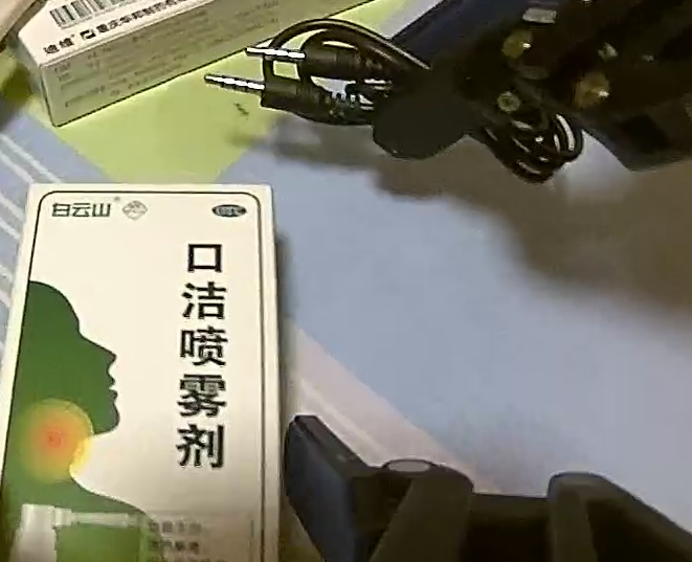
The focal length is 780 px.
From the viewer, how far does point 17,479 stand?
13.0 centimetres

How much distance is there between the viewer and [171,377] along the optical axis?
5.72 inches

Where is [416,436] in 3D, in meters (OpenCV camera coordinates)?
(0.017, 0.036, 0.183)

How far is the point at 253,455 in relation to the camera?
140 millimetres

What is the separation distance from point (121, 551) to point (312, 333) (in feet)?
0.256

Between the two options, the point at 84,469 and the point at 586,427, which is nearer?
the point at 84,469

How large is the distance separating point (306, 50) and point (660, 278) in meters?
0.122

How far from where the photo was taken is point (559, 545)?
0.269 ft

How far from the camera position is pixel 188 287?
0.154 metres

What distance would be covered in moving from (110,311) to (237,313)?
0.082ft

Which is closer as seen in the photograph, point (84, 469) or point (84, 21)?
point (84, 469)

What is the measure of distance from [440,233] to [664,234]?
2.96 inches

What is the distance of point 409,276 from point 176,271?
2.77 inches

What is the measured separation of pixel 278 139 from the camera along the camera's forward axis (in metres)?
0.219

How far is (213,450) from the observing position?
140mm

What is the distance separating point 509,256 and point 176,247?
97mm

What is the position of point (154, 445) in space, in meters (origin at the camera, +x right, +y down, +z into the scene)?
(-0.034, 0.030, 0.138)

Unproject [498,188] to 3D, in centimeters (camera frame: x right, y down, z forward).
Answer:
(4.5, -2.6, 22.3)

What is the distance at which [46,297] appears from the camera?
14.8cm

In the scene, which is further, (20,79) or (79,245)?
(20,79)

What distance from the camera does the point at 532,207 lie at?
0.727ft
